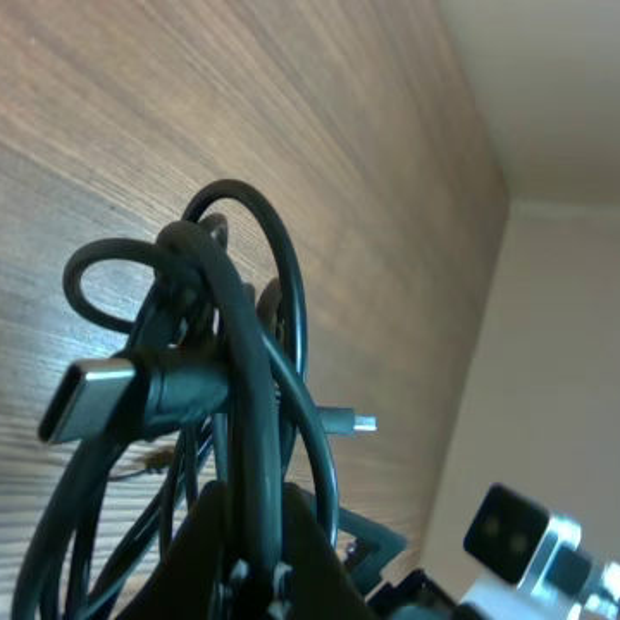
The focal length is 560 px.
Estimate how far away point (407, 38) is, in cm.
56.7
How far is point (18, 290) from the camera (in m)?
0.277
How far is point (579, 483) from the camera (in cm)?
86.1
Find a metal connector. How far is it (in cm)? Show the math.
Position in the image: (95, 381)
Edge pixels: (62, 442), (110, 358)
Apparent size = √((110 − 62)² + (442 − 358)²) = 97 px
True size ≈ 1.6 cm
Distance from the camera = focal length × true size ÷ apparent size = 560 × 1.6 ÷ 97 = 9.2 cm
